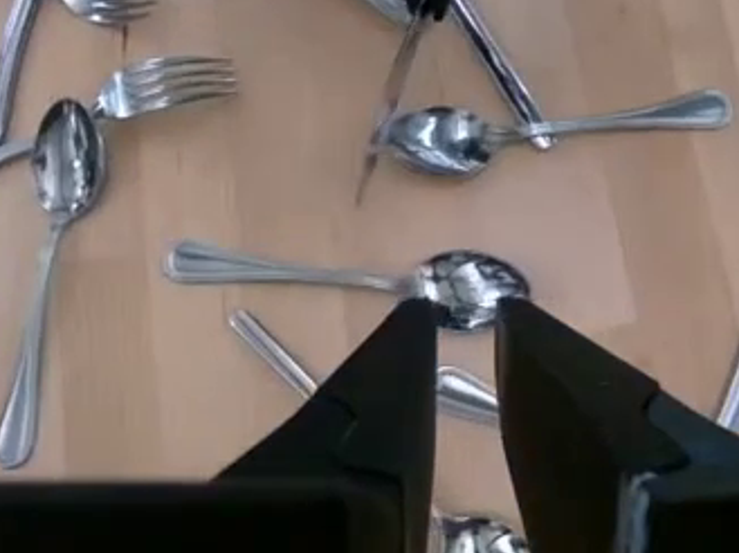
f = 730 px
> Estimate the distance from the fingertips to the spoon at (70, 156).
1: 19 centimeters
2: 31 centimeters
2
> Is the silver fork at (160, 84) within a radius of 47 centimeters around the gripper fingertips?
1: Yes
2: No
1
